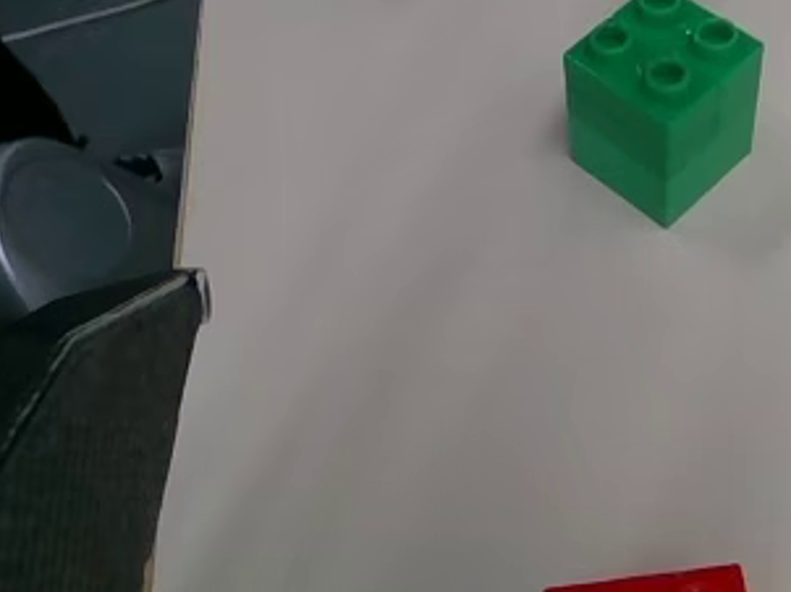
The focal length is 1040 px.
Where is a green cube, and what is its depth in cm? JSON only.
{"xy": [661, 82], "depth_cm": 20.9}
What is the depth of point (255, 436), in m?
0.213
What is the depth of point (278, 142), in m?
0.262
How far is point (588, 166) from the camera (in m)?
0.242
